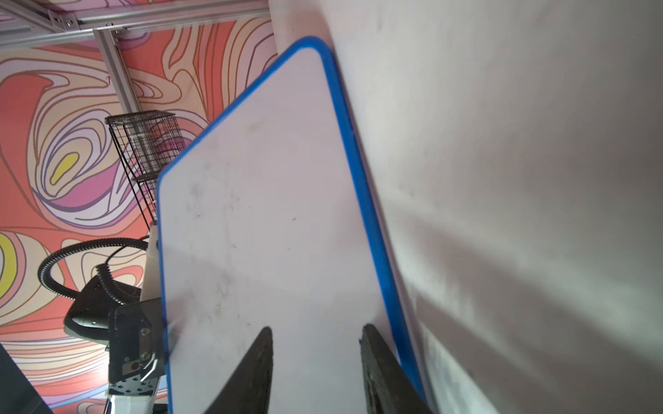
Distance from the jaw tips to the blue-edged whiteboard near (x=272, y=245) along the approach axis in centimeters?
Approximately 5.6 centimetres.
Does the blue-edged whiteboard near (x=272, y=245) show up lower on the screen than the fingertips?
No.
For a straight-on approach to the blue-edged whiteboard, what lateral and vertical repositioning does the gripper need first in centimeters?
Move 3.1 centimetres left and 0.4 centimetres up.
